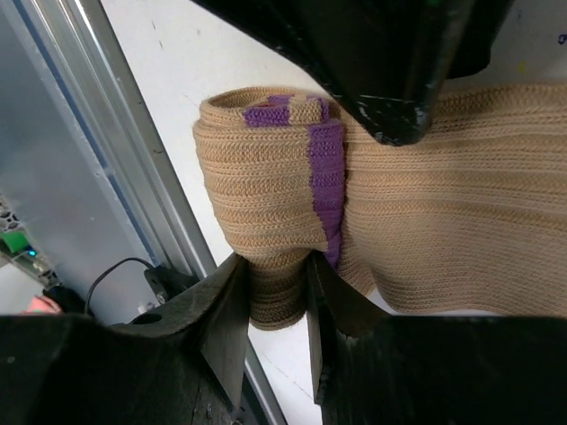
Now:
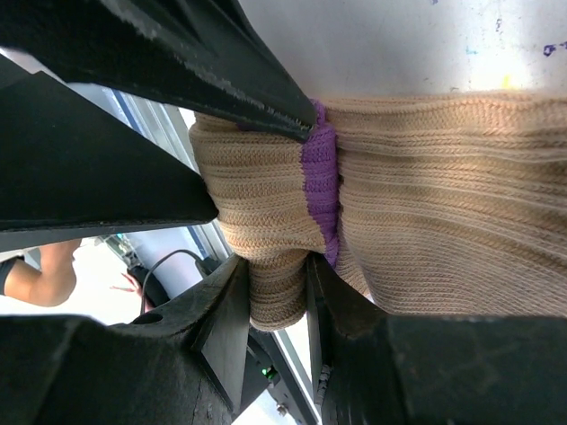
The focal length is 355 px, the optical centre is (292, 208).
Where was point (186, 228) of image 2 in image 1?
[136, 235]
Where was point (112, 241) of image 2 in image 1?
[24, 259]
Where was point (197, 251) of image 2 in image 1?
[148, 259]
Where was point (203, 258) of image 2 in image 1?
[155, 266]
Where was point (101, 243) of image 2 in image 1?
[7, 263]
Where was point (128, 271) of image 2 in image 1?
[44, 293]
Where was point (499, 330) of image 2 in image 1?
on the gripper
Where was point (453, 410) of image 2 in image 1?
on the gripper
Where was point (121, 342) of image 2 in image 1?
on the gripper
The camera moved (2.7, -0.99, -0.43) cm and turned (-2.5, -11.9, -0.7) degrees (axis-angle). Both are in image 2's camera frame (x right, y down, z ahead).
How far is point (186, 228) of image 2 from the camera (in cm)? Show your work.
In image 1: (136, 235)
Lens distortion: small
With the camera's turn undone = (136, 235) rotated by (2.5, 11.9, 0.7) degrees = (218, 217)
Disparity in x = 218 - 186 = 32 px
Pixels from centre = 218 - 292 = -74 px
Depth = (focal length * move right - pixels from centre * move ahead) / disparity = (355 * 2.7 - (-74) * (-0.43)) / 32 = (958.5 - 31.82) / 32 = 926.68 / 32 = 29.0 cm
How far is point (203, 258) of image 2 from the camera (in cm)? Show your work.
In image 1: (155, 266)
Lens distortion: small
With the camera's turn undone = (155, 266) rotated by (2.5, 11.9, 0.7) degrees = (234, 246)
Disparity in x = 234 - 203 = 31 px
Pixels from centre = 234 - 292 = -58 px
Depth = (focal length * move right - pixels from centre * move ahead) / disparity = (355 * 2.7 - (-58) * (-0.43)) / 31 = (958.5 - 24.94) / 31 = 933.56 / 31 = 30.1 cm
